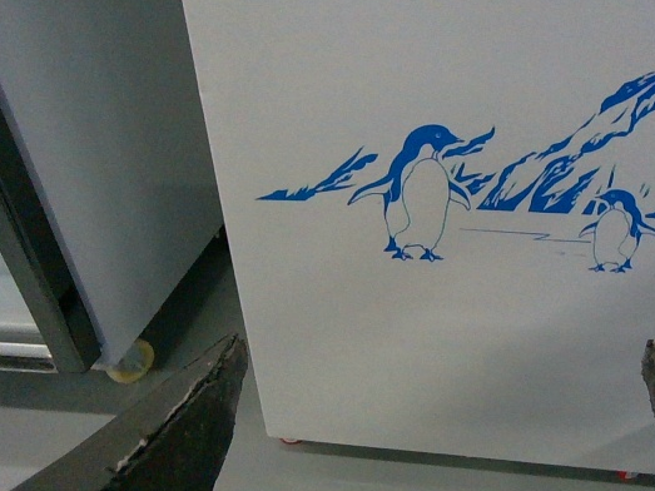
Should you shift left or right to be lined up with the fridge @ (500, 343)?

right

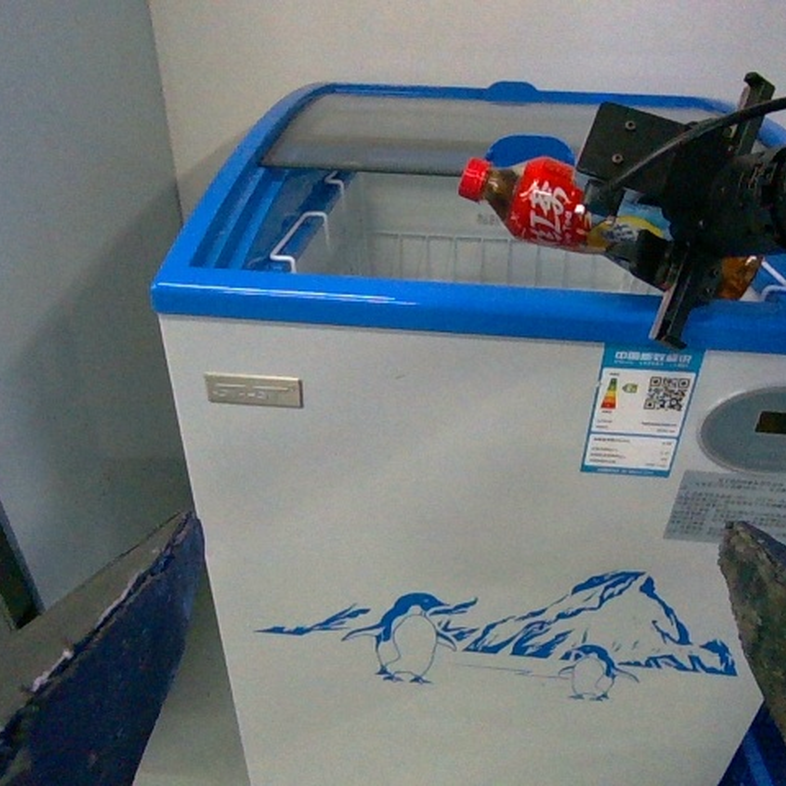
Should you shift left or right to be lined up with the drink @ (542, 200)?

right

